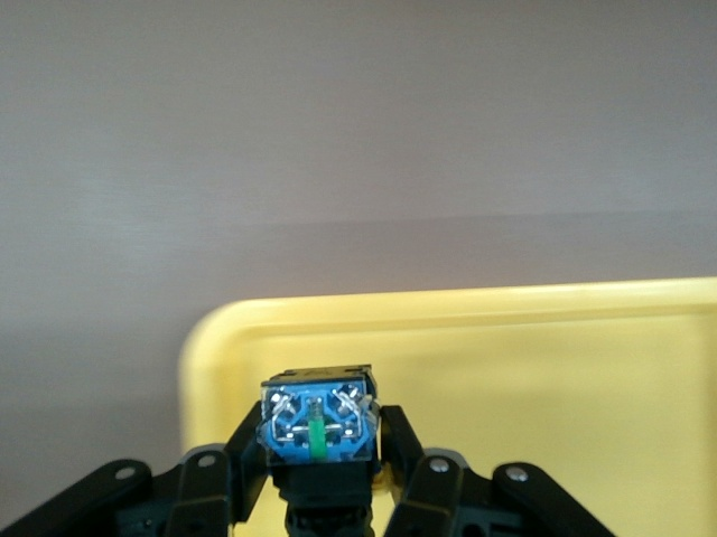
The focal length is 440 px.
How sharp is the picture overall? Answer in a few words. Somewhat soft and grainy
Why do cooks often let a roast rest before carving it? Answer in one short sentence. Resting helps the meat keep more of its juices when it is cut.
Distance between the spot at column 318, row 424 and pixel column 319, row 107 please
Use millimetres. approx. 191 mm
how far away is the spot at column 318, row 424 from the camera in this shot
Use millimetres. approx. 117 mm
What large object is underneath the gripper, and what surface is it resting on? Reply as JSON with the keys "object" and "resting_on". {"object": "yellow tray", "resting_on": "grey surface"}
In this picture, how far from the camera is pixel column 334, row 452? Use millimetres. approx. 117 mm
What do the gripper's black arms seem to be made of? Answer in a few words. Black plastic, with metal screws
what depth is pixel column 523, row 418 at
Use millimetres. approx. 256 mm
